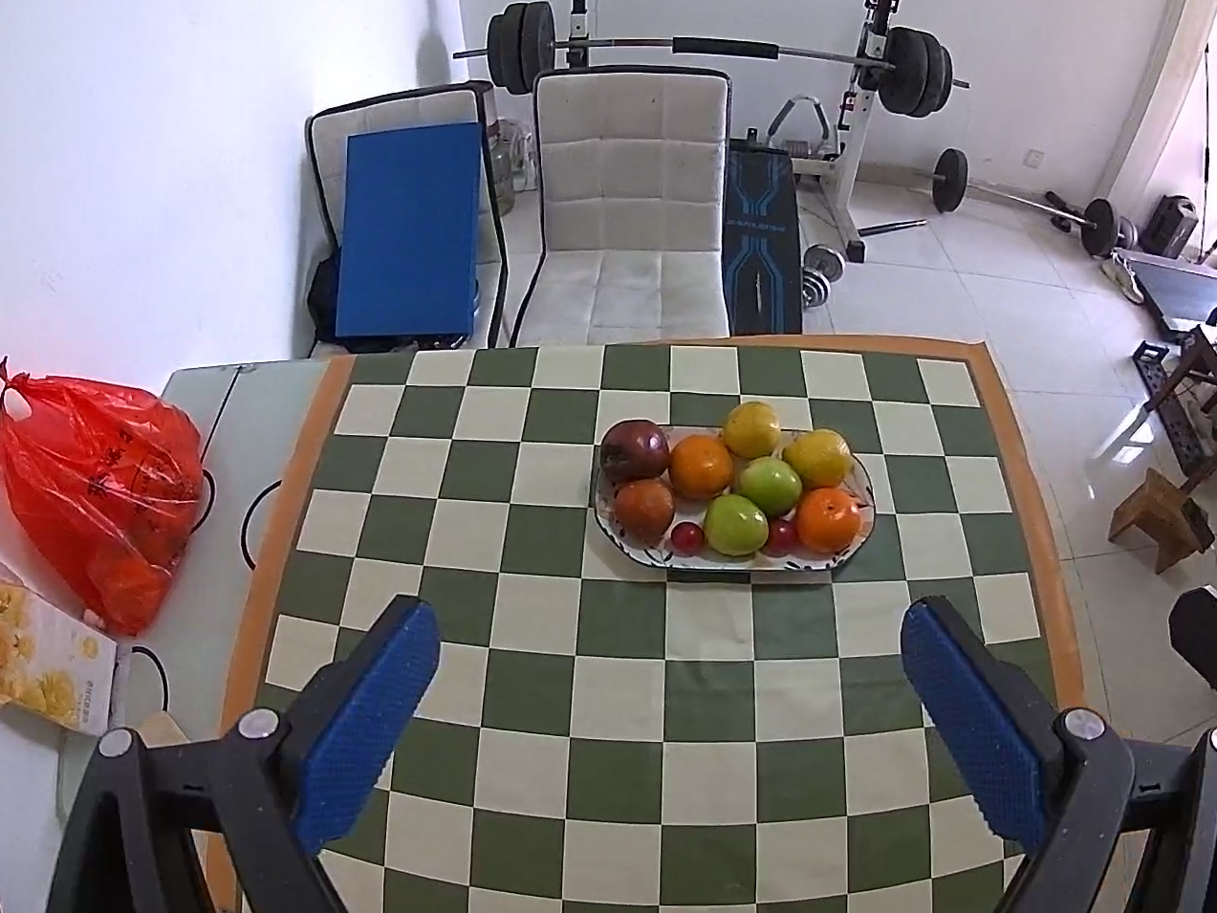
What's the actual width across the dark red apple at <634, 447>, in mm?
Approx. 65 millimeters.
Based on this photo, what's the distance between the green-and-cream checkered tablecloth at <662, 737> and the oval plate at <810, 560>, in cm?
Approx. 21 centimeters.
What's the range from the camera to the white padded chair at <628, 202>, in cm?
Approx. 120 centimeters.
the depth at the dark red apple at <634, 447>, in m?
Approx. 0.53 meters.
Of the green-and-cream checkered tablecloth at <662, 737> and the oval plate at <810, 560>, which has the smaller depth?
The green-and-cream checkered tablecloth.
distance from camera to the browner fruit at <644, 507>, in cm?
Approx. 52 centimeters.
